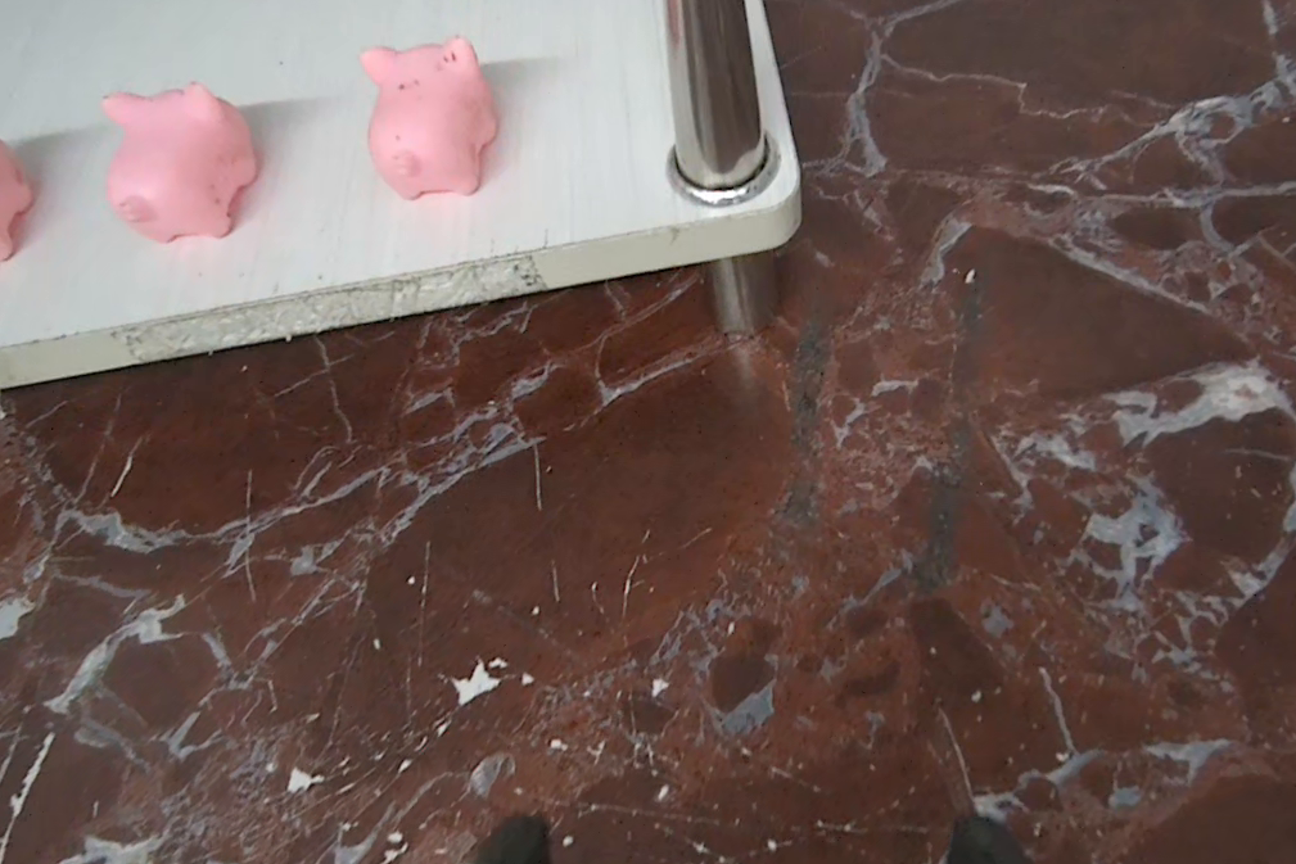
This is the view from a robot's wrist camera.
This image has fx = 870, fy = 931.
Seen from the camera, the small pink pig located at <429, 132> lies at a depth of twenty-three centimetres.
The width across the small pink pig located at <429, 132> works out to three centimetres.
